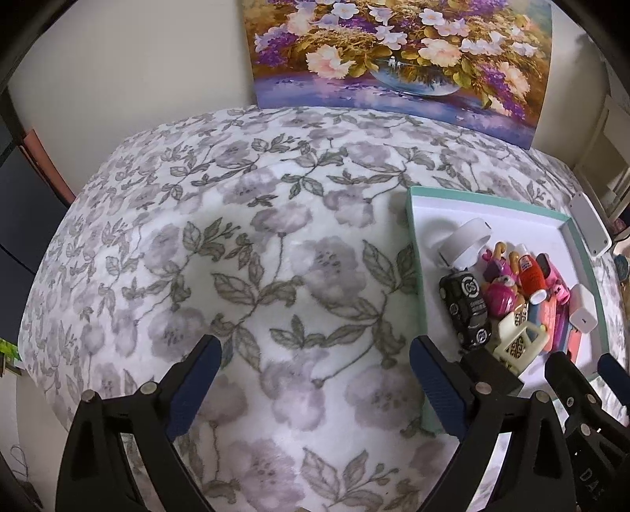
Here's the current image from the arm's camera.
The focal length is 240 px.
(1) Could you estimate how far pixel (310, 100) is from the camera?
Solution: 38.5 centimeters
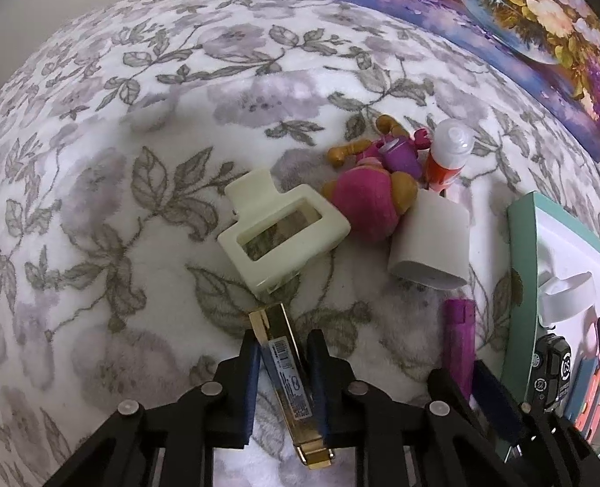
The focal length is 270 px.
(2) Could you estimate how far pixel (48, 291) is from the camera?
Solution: 11.8 centimeters
